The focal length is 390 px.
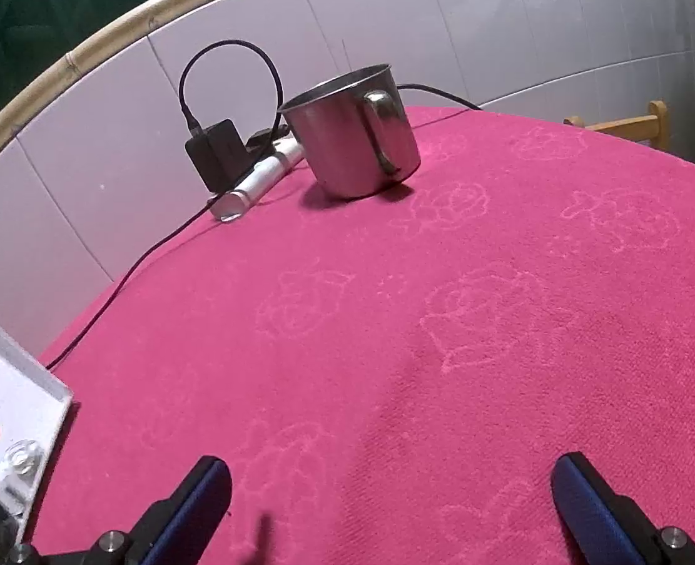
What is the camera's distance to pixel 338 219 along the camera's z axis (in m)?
0.282

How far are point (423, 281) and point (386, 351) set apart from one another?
46 millimetres

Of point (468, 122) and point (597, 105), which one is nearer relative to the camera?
point (468, 122)

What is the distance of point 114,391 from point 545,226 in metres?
0.310

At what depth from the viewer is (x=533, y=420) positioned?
0.371ft

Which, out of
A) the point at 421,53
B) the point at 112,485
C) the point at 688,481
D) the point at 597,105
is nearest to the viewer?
the point at 688,481

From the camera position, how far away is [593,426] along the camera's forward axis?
0.332 ft

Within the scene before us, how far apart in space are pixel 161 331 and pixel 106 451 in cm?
10.3

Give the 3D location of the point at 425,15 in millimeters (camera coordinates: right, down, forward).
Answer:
(100, -405, 466)

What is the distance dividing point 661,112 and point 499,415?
2.389 ft

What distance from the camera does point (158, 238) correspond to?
0.450m

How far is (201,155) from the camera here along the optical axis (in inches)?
13.61

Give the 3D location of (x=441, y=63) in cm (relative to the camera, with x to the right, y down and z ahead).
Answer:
(13.2, -34.3, 51.2)

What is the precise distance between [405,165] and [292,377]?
183mm

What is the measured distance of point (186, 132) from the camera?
41.6cm

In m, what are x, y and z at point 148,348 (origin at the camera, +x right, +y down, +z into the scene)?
(-0.155, 0.045, 0.266)

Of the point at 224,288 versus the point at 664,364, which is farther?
the point at 224,288

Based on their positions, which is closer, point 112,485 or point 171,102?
point 112,485

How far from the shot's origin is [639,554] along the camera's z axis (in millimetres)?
42

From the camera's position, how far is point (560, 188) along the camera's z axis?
20.8 centimetres

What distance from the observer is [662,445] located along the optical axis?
84 mm

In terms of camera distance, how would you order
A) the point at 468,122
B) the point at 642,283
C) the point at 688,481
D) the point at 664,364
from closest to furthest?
the point at 688,481, the point at 664,364, the point at 642,283, the point at 468,122

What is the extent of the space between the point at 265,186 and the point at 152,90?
0.200 m
